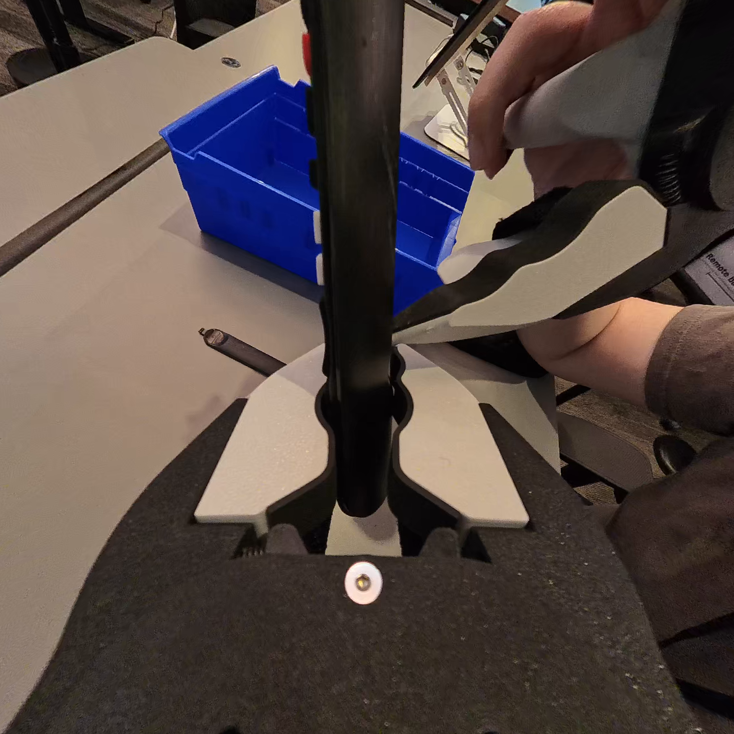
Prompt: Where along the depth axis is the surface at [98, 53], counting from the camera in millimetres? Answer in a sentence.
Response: The depth of the surface at [98, 53] is 1559 mm.

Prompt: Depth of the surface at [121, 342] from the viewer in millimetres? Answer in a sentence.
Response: The scene depth at the surface at [121, 342] is 274 mm.

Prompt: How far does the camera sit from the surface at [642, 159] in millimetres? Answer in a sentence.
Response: In this image, the depth of the surface at [642, 159] is roughly 97 mm.

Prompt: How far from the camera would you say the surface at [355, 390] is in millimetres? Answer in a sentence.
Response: The surface at [355, 390] has a depth from the camera of 88 mm.

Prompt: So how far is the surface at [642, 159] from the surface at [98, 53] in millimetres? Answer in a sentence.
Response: The distance separating the surface at [642, 159] and the surface at [98, 53] is roughly 2556 mm.

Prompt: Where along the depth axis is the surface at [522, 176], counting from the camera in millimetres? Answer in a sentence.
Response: The estimated depth of the surface at [522, 176] from the camera is 713 mm.

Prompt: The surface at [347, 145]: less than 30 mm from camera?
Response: no

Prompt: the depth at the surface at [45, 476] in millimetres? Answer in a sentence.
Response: In this image, the depth of the surface at [45, 476] is roughly 218 mm.

